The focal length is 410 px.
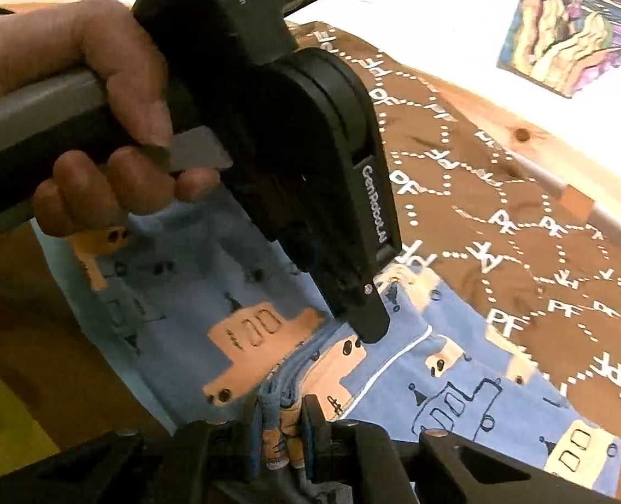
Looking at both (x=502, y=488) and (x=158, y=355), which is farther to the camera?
(x=158, y=355)

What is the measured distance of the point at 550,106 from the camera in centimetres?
51.1

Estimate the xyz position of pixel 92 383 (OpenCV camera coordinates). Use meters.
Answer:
(-0.111, 0.064, 0.179)

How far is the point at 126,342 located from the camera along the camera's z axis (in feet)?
0.666

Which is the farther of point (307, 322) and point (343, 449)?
point (307, 322)

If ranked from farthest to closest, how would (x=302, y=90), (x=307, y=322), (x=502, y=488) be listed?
(x=307, y=322)
(x=302, y=90)
(x=502, y=488)

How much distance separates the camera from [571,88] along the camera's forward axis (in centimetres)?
48.3

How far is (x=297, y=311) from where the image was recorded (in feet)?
0.851

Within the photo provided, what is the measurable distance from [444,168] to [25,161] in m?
0.408

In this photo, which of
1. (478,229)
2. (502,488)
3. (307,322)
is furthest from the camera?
(478,229)

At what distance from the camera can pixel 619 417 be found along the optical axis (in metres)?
0.224

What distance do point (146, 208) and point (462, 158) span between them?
1.310 feet

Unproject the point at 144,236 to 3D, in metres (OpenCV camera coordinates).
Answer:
(-0.104, -0.012, 0.244)

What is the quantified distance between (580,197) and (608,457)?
0.385m

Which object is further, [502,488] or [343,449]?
[343,449]

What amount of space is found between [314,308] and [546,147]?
0.426m

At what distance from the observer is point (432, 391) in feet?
0.699

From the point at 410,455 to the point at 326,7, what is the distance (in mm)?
759

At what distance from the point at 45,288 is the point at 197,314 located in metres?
0.094

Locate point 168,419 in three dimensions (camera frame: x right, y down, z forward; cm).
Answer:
(-7.1, 8.3, 18.3)

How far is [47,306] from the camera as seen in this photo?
19.4 cm

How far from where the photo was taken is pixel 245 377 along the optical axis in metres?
0.214

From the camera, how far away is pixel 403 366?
0.217 m
